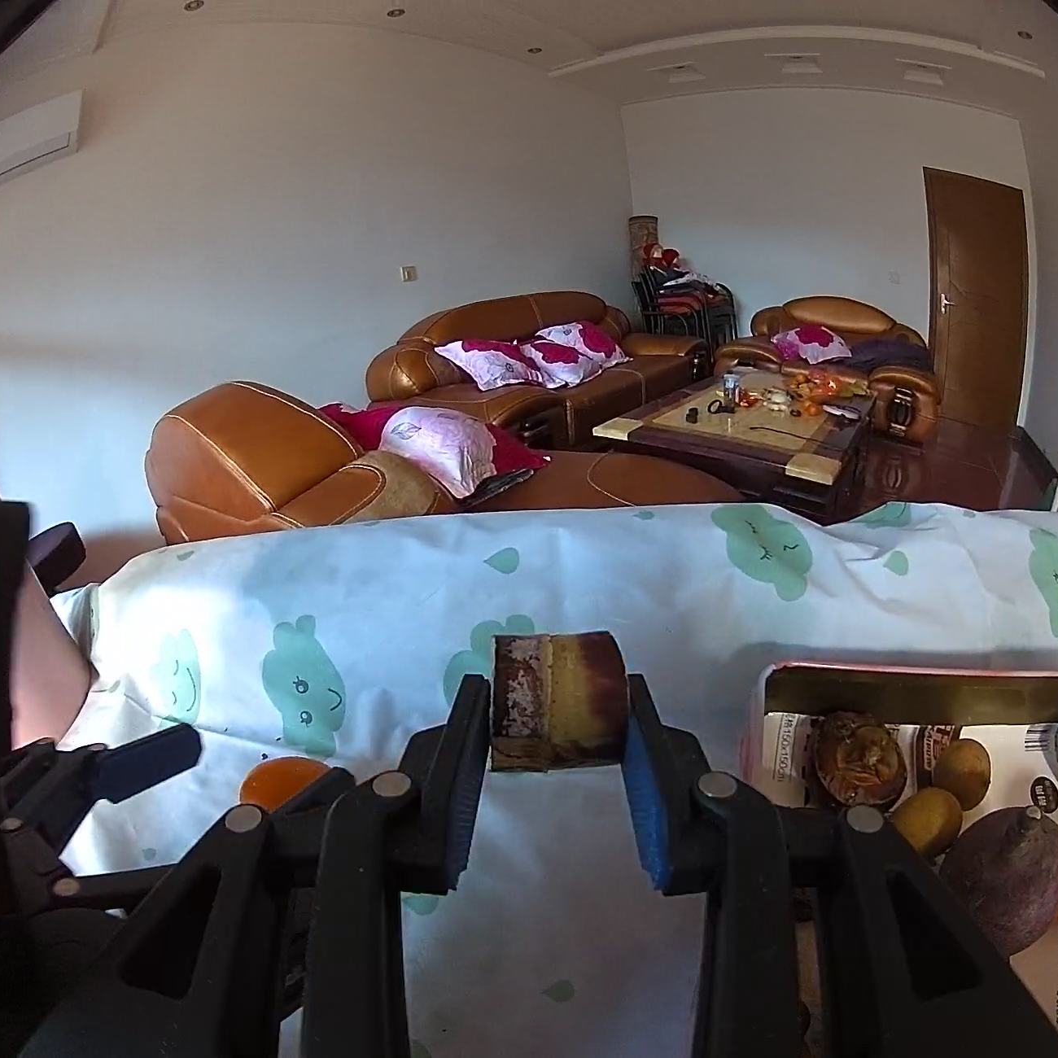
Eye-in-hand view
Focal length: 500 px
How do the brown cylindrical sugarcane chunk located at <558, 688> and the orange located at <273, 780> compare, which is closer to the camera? the brown cylindrical sugarcane chunk
